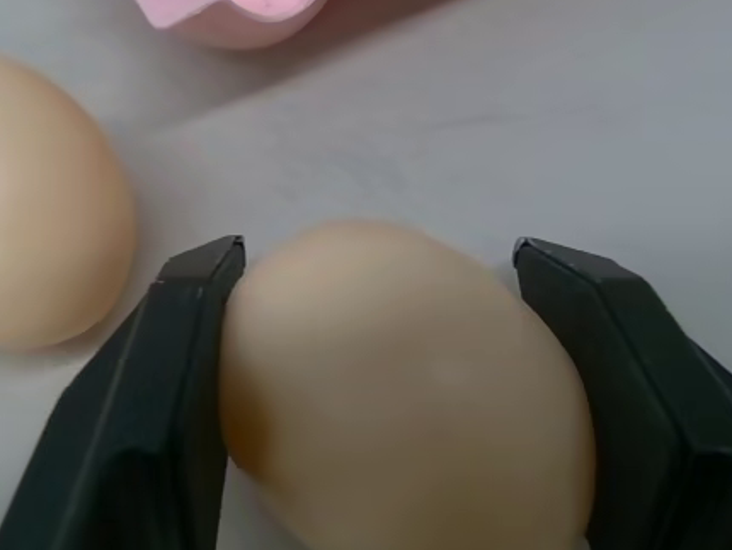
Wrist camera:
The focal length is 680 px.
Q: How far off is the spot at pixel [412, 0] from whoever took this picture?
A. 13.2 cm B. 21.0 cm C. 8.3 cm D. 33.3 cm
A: A. 13.2 cm
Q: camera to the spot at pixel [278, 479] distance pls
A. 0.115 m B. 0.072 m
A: B. 0.072 m
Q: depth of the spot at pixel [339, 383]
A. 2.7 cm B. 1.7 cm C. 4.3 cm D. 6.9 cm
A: D. 6.9 cm
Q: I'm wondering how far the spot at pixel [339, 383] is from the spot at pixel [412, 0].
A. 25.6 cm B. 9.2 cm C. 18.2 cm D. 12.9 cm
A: B. 9.2 cm
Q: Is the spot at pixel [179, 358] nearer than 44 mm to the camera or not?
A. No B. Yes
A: A. No
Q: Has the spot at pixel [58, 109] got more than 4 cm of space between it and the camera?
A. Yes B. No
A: A. Yes
